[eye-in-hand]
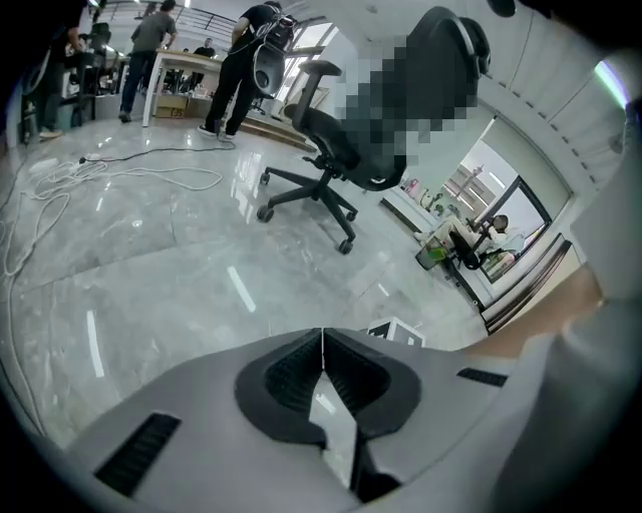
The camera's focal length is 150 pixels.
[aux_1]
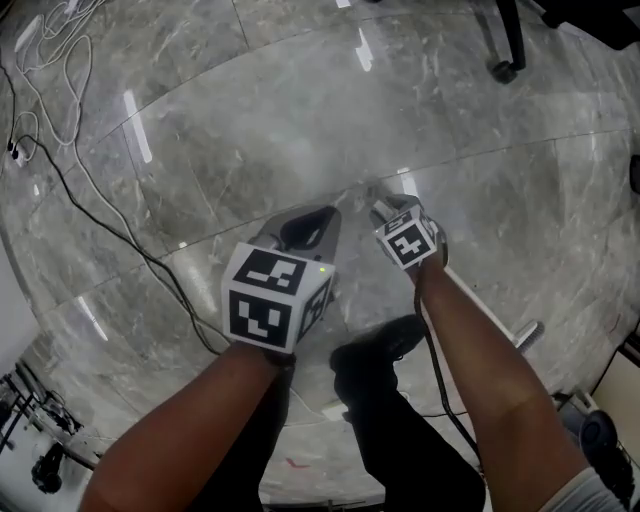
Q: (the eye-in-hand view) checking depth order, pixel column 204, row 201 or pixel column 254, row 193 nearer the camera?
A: pixel column 204, row 201
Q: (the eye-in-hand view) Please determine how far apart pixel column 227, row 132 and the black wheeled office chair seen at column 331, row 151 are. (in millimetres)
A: 1512
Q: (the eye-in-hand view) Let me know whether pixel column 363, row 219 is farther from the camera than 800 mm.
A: yes
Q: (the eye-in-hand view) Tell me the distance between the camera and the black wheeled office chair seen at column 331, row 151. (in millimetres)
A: 498
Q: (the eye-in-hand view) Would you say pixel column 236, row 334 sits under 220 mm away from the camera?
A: no
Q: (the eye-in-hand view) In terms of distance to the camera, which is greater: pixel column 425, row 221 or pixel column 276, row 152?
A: pixel column 425, row 221
